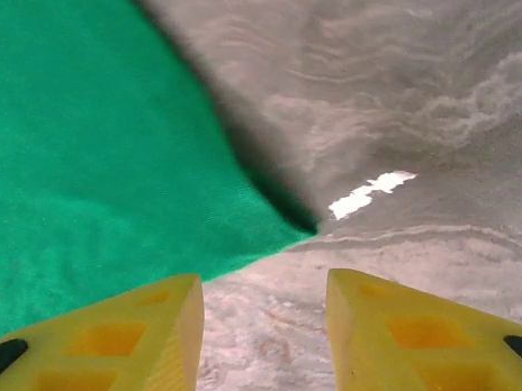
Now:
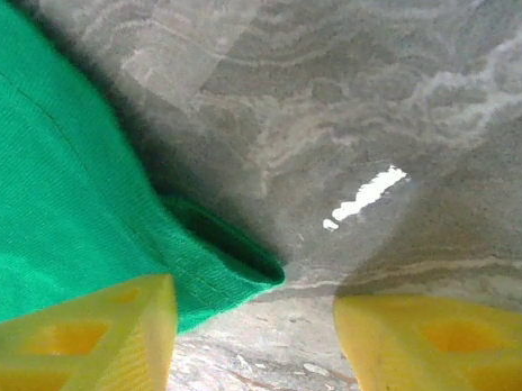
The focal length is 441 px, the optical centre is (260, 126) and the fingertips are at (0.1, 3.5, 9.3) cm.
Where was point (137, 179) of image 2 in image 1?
[221, 150]
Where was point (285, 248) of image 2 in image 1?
[321, 210]
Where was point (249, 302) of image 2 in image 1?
[287, 250]
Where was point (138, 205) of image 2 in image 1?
[214, 170]
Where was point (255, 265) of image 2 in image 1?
[297, 222]
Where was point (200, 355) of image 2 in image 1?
[239, 294]
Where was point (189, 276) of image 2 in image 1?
[245, 227]
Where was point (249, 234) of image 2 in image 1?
[295, 197]
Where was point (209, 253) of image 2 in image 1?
[263, 210]
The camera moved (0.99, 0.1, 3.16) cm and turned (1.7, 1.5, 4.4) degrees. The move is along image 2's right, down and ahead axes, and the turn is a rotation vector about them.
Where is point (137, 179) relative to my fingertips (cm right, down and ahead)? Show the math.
In image 1: (221, 150)
Lens distortion: small
Without the rotation = (221, 150) rotated by (-1.7, -1.5, -4.4) degrees = (212, 167)
Shift in x = 212 − 137 = 75 px
Pixels from centre = 212 − 260 = -48 px
Depth = (focal length × move right − pixels from centre × move ahead) ÷ shift = (441 × 0.99 − (-48) × 3.16) ÷ 75 = (436.59 − (-151.68)) ÷ 75 = 588.27 ÷ 75 = 7.8 cm
Right of the camera = (x − centre x) × depth ÷ focal length = (137 − 260) × 7.8 ÷ 441 = -2.2 cm
Down from the camera = (y − centre y) × depth ÷ focal length = (179 − 126) × 7.8 ÷ 441 = 0.9 cm
From the fingertips = (right, down, depth) − fingertips = (-2.2, 0.9, 7.8) − (0.1, 3.5, 9.3) = (-2.3, -2.6, -1.5) cm
Between the fingers? no
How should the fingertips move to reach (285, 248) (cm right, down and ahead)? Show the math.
In image 1: (321, 210)
Lens distortion: small
Without the rotation = (321, 210) rotated by (-1.7, -1.5, -4.4) degrees = (316, 219)
Shift in x = 316 − 285 = 31 px
Pixels from centre = 316 − 260 = 56 px
Depth = (focal length × move right − pixels from centre × move ahead) ÷ shift = (441 × 0.99 − 56 × 3.16) ÷ 31 = (436.59 − 176.96) ÷ 31 = 259.63 ÷ 31 = 8.4 cm
Right of the camera = (x − centre x) × depth ÷ focal length = (285 − 260) × 8.4 ÷ 441 = 0.5 cm
Down from the camera = (y − centre y) × depth ÷ focal length = (248 − 126) × 8.4 ÷ 441 = 2.3 cm
From the fingertips = (right, down, depth) − fingertips = (0.5, 2.3, 8.4) − (0.1, 3.5, 9.3) = (0.4, -1.2, -0.9) cm
Between the fingers? maybe
